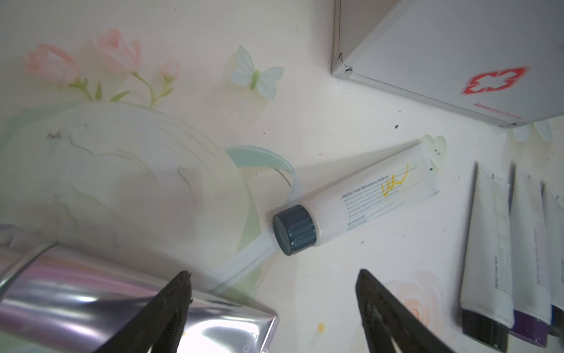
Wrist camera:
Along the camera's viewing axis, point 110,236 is 12.1 cm out.
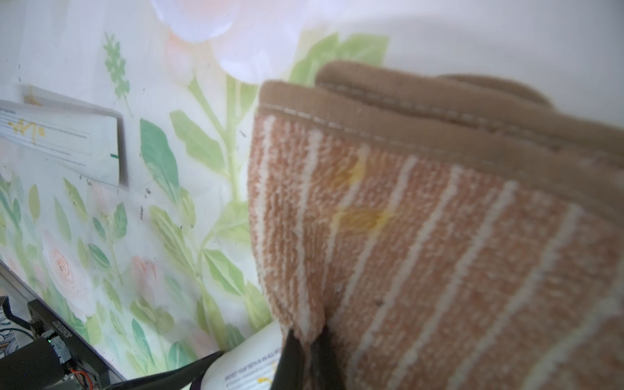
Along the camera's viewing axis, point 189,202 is 14.1 cm out.
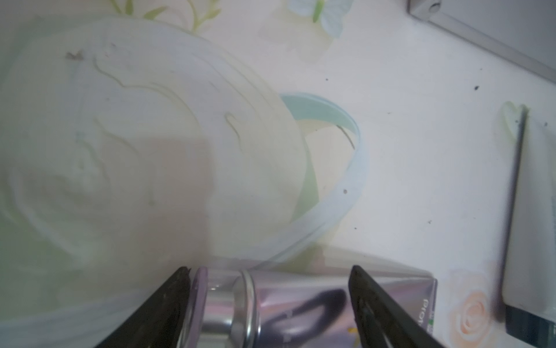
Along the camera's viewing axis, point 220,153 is 10.4 cm out.
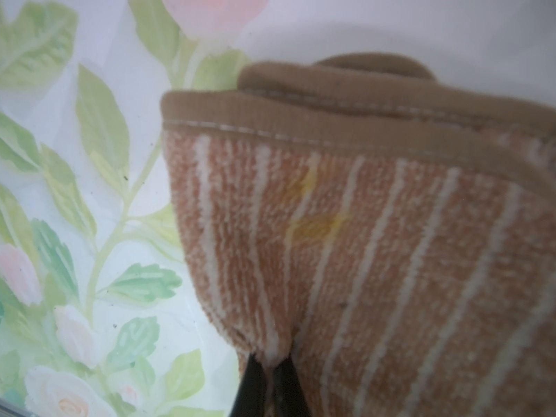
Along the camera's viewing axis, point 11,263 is 13.7 cm out.
